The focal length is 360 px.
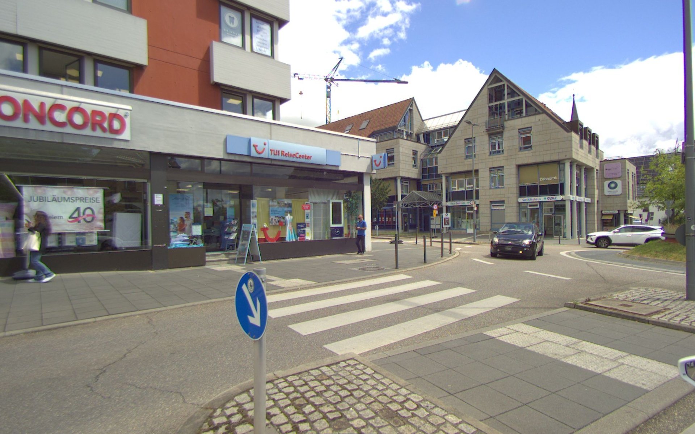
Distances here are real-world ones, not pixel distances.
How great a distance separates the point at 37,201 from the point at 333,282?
796 cm

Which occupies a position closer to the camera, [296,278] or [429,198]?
[296,278]

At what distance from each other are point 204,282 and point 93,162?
593 centimetres

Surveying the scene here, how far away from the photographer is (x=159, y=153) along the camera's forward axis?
10926mm

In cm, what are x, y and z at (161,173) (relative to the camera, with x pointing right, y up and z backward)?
(-579, 138, -1096)

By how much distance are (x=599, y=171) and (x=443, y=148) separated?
58.8 feet

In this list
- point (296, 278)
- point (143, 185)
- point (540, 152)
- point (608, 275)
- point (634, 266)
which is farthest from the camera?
point (540, 152)

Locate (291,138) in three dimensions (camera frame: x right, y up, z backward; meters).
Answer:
(-2.28, 3.02, -13.81)

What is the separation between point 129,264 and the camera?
10.4m

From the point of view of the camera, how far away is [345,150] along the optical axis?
1553 centimetres

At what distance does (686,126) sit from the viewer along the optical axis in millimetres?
6327

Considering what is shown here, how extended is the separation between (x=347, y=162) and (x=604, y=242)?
65.6 ft

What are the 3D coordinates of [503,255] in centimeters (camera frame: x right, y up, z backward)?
(645, -143, -1500)

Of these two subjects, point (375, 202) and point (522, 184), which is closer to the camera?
point (522, 184)

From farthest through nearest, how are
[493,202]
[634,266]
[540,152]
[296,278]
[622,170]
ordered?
1. [622,170]
2. [493,202]
3. [540,152]
4. [634,266]
5. [296,278]

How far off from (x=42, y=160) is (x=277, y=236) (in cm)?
772

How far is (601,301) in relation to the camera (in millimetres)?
6052

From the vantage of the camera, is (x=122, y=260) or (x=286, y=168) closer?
(x=122, y=260)

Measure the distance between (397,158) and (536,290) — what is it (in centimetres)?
3586

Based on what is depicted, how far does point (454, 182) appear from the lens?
1597 inches

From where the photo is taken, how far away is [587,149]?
3788 centimetres

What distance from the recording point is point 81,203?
9.81 m

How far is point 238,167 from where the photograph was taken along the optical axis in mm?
13521
